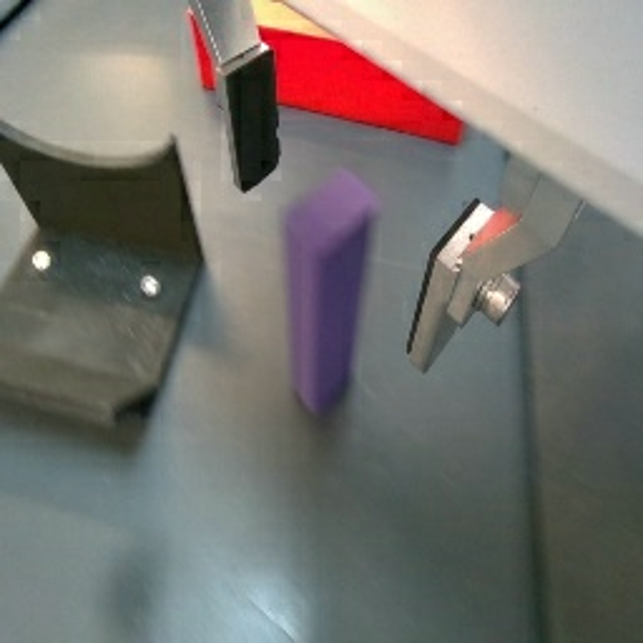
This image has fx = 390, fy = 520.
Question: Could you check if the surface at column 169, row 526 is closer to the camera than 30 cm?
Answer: yep

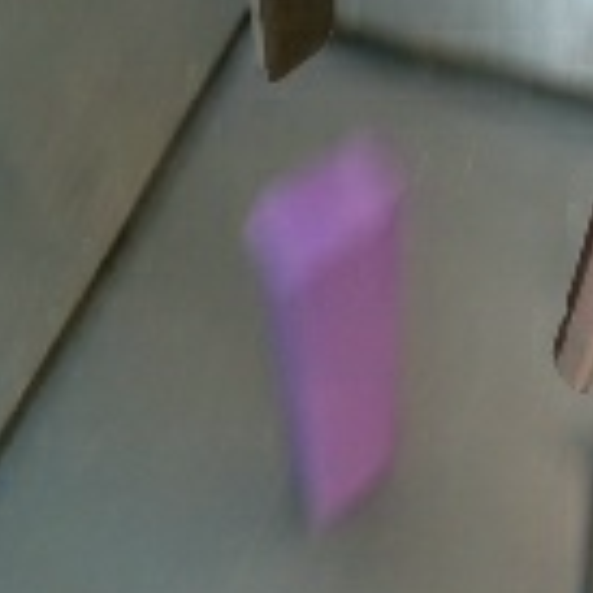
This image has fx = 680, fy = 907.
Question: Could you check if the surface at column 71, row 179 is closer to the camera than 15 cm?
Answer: nope

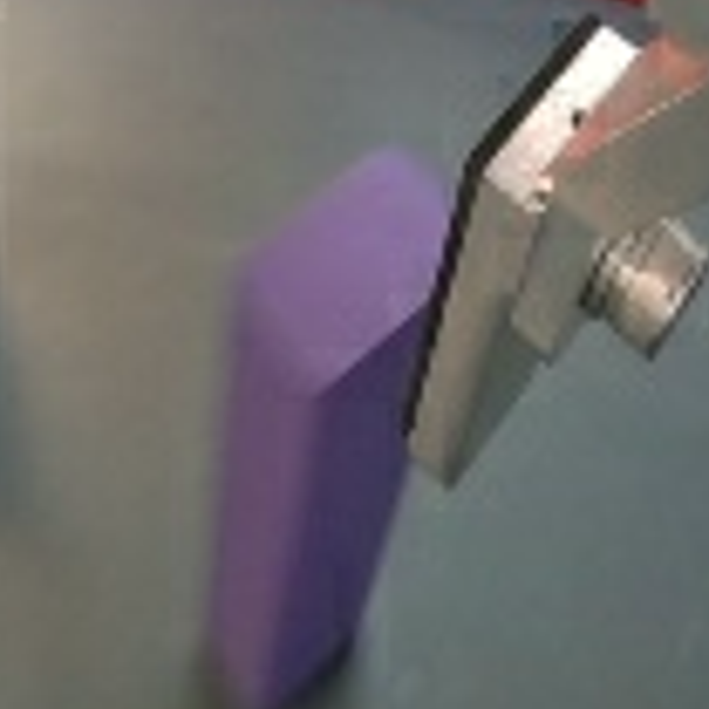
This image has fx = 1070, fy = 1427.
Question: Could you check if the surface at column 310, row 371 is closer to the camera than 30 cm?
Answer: yep

